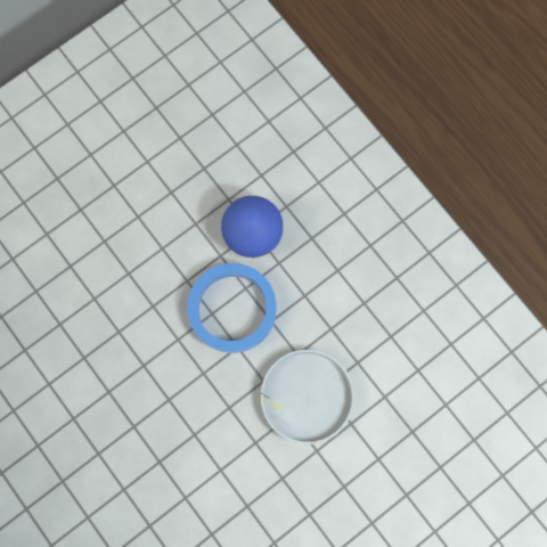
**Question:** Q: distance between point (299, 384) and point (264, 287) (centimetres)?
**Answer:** 11 cm

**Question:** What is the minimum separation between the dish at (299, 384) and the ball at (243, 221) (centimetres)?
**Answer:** 11 cm

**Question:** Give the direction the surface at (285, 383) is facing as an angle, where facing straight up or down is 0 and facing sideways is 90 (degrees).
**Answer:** 0°

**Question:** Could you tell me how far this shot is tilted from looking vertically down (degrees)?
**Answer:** 11°

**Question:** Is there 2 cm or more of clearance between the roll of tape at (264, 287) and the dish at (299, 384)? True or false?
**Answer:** True

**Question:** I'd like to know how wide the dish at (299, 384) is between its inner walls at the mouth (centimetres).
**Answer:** 10 cm

